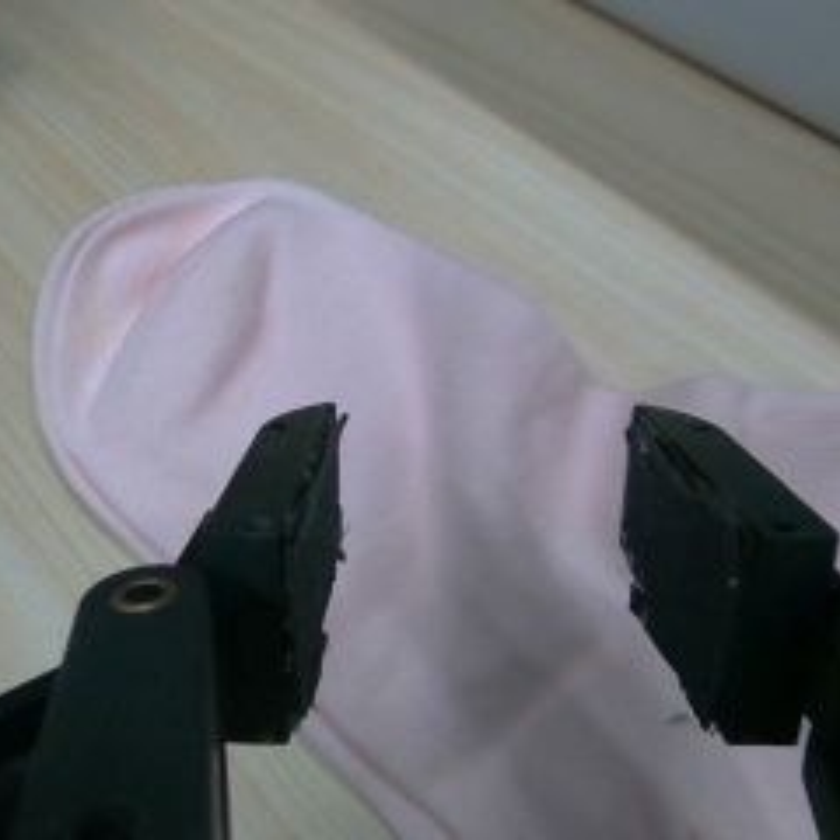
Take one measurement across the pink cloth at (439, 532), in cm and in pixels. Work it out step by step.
Real size ≈ 9.8 cm
Edges: (347, 777), (526, 302)
Size in pixels = √((526 − 347)² + (777 − 302)²) = 508 px
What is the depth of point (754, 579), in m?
0.068
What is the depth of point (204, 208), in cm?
18.3
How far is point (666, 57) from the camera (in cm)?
18.8
